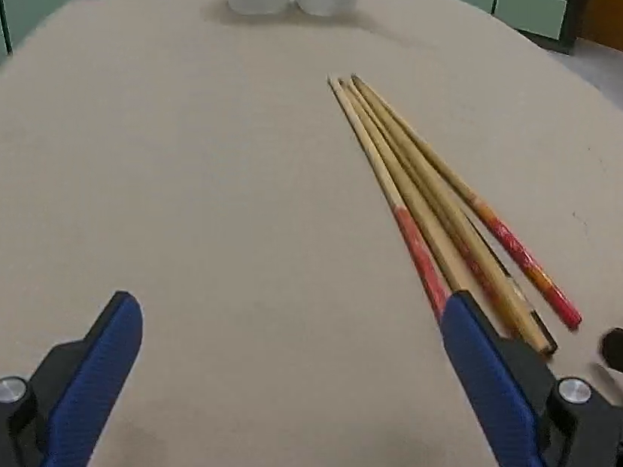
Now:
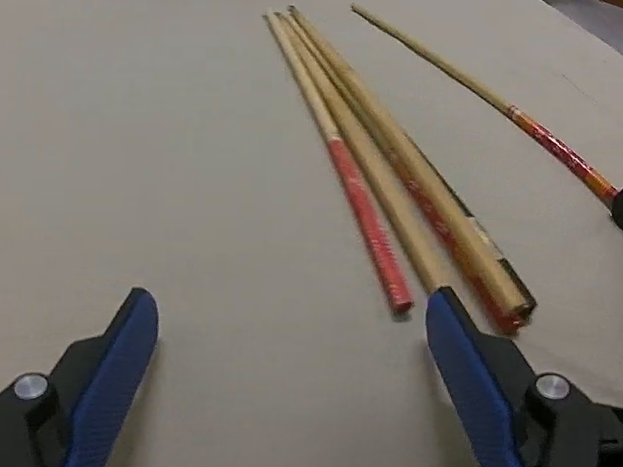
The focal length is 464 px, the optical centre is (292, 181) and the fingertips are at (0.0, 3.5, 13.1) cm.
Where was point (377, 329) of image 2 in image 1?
[415, 364]
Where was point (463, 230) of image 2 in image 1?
[502, 286]
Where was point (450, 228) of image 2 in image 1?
[492, 284]
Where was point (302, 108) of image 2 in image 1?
[373, 177]
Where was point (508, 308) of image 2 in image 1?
[537, 349]
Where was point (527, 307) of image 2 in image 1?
[551, 348]
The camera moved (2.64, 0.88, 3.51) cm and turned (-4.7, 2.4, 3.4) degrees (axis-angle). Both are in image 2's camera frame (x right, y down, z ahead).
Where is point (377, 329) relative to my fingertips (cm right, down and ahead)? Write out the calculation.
Match in image 1: (415, 364)
Lens distortion: too large to triangulate
Depth ≈ 12.9 cm
Right of the camera ≈ 2.5 cm
Down from the camera ≈ 4.3 cm
Offset = (right, down, depth) - fingertips = (2.5, 4.3, 12.9) - (0.0, 3.5, 13.1) = (2.5, 0.8, -0.2) cm
Would closing now pinch that exact spot? maybe
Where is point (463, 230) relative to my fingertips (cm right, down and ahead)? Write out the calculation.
Match in image 1: (502, 286)
Lens distortion: too large to triangulate
Depth ≈ 14.5 cm
Right of the camera ≈ 5.6 cm
Down from the camera ≈ 1.6 cm
Offset = (right, down, depth) - fingertips = (5.6, 1.6, 14.5) - (0.0, 3.5, 13.1) = (5.6, -1.9, 1.4) cm
Would closing now pinch that exact spot? no
